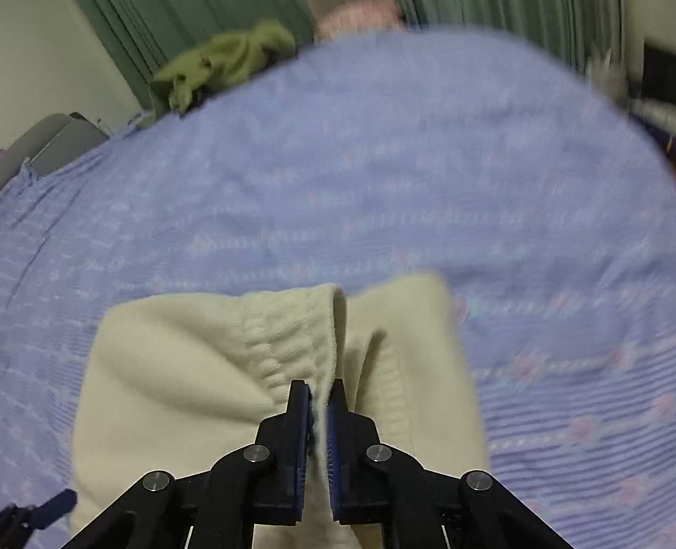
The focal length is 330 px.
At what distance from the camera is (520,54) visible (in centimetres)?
62.1

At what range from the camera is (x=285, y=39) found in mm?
901

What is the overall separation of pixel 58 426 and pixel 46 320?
254 millimetres

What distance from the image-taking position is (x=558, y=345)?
19.5 cm

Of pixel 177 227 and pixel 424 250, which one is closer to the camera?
pixel 424 250

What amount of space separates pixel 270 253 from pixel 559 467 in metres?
0.306

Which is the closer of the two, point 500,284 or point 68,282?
point 500,284

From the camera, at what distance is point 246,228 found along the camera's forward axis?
35.8 cm

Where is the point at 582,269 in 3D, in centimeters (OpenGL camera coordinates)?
(21.1, 0.9, -22.7)

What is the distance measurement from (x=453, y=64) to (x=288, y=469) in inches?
31.00

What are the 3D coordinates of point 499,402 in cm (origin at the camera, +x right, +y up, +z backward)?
(10.7, -8.1, -18.5)

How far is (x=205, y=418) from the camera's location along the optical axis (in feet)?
0.484

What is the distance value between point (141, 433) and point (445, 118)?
49.9 cm

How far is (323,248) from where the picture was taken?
307 mm

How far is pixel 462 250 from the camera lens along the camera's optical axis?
0.267 m

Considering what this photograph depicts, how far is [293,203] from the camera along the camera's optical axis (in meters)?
0.363

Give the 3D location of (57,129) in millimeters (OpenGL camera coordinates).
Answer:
(-1453, 817, -1137)

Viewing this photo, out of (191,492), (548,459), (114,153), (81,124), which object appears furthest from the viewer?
(81,124)

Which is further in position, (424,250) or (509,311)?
(424,250)

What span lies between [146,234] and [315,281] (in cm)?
31.0

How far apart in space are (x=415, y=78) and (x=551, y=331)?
561mm

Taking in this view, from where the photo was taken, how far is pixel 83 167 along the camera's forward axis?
94.8 cm

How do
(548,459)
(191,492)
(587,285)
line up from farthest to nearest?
(587,285), (548,459), (191,492)
